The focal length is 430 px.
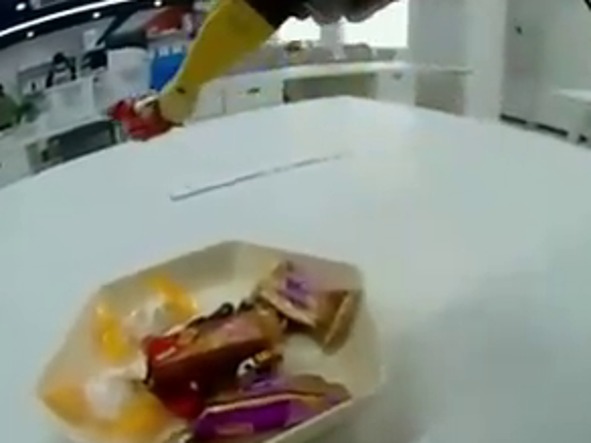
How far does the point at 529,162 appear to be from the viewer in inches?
24.90

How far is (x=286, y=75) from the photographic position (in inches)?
115.03

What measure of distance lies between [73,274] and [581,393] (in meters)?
0.458

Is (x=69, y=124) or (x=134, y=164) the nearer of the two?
(x=134, y=164)

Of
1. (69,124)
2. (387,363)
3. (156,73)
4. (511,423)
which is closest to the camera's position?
(511,423)

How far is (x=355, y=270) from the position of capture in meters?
0.282

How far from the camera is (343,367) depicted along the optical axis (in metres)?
0.240

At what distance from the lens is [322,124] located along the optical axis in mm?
953

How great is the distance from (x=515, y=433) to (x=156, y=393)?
194 millimetres

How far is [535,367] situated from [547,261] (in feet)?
0.495

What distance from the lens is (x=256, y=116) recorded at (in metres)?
1.139

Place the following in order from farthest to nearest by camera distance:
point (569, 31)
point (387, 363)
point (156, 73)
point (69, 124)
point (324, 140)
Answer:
point (569, 31)
point (156, 73)
point (69, 124)
point (324, 140)
point (387, 363)

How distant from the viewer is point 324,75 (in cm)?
308.6

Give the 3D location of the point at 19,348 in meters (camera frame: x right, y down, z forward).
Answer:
(-0.240, 0.091, 0.297)

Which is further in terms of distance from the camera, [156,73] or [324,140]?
[156,73]

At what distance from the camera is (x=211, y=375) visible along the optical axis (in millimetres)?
218

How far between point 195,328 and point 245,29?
16.3 cm

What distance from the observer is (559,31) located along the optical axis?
367.8 cm

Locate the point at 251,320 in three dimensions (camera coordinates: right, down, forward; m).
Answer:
(-0.026, 0.057, 0.247)

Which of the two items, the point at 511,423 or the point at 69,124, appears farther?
the point at 69,124

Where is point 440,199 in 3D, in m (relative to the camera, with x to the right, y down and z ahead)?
(0.169, -0.030, 0.486)

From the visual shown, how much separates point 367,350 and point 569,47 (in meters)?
4.824

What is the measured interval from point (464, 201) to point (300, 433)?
38.7 cm
